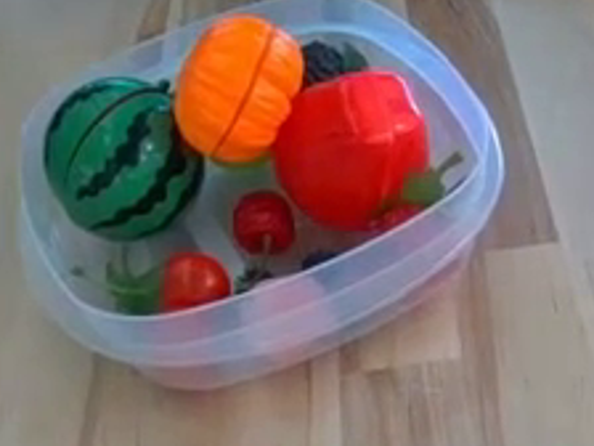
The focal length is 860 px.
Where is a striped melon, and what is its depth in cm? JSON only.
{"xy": [123, 165], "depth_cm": 30.0}
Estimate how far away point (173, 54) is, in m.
0.35
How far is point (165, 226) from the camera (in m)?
0.32
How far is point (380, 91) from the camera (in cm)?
29.9
